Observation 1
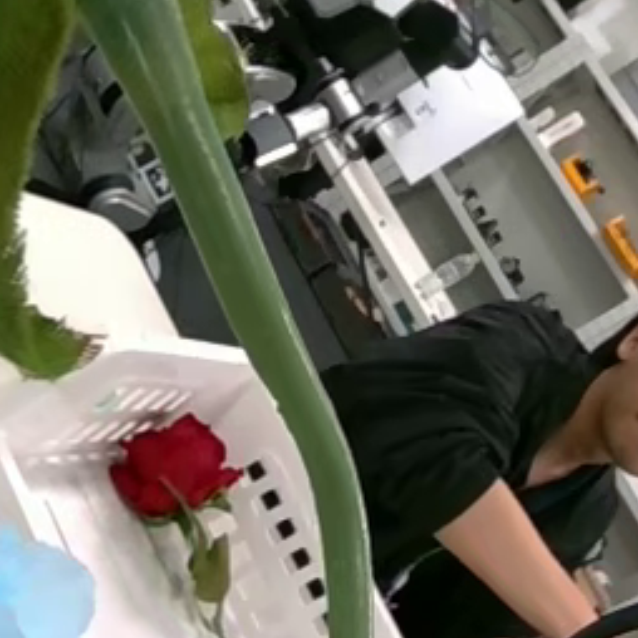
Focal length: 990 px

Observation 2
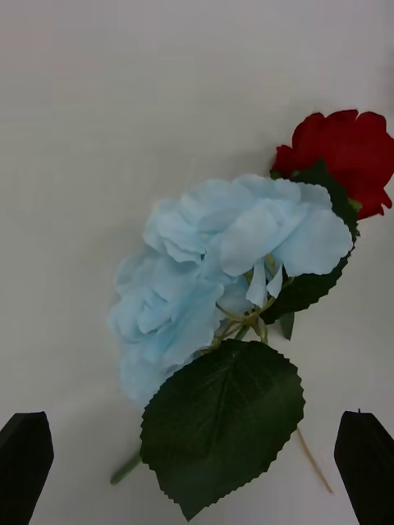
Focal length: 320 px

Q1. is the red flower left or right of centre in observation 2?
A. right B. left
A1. A

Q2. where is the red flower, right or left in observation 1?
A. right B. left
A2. B

